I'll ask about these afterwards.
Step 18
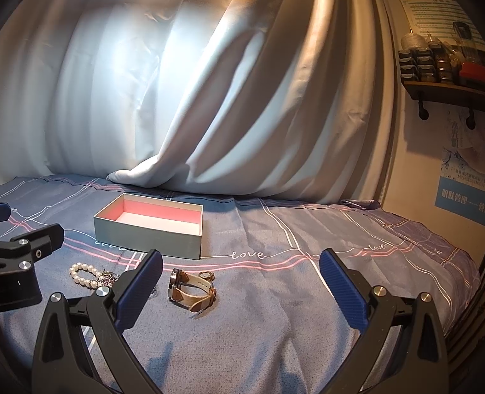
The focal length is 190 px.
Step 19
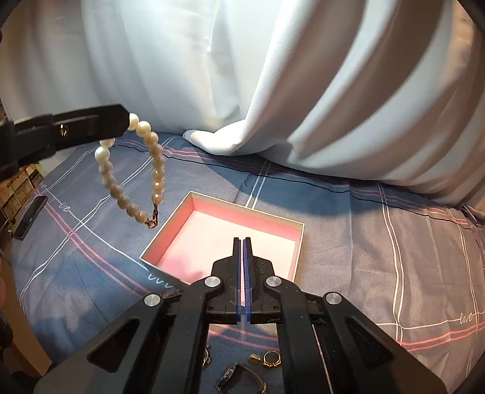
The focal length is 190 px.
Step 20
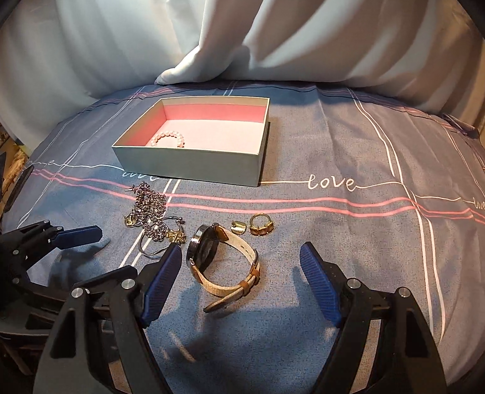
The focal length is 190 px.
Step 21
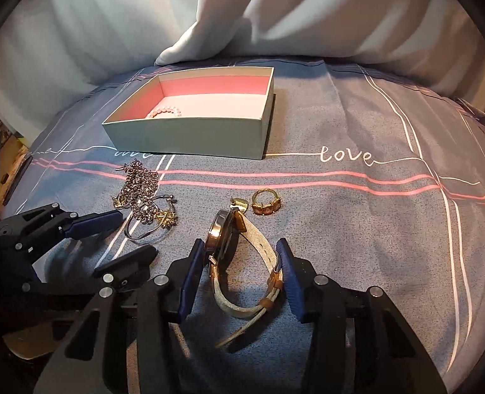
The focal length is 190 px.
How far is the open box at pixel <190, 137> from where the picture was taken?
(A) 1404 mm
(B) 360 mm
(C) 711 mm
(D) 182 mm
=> D
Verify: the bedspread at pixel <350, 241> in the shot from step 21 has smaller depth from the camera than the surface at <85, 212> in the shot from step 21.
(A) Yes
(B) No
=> A
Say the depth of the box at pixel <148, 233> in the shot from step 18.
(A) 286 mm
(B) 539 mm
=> A
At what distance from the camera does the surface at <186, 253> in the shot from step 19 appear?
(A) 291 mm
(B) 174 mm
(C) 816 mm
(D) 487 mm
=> A
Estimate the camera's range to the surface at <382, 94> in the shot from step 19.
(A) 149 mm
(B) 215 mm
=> B
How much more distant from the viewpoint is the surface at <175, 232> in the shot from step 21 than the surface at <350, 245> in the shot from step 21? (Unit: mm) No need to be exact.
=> 26 mm
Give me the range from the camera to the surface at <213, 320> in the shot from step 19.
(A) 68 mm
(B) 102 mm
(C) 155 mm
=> A
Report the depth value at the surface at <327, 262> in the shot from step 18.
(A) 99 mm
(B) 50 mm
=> A
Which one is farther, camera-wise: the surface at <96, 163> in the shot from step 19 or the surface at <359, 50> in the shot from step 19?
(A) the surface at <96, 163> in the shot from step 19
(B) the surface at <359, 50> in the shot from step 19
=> A
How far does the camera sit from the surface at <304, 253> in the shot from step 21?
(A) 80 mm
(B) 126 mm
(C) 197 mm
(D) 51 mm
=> B
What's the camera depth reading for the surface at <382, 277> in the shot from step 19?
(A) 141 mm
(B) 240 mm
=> B
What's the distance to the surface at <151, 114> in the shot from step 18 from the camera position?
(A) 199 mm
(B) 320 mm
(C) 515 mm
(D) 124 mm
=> C
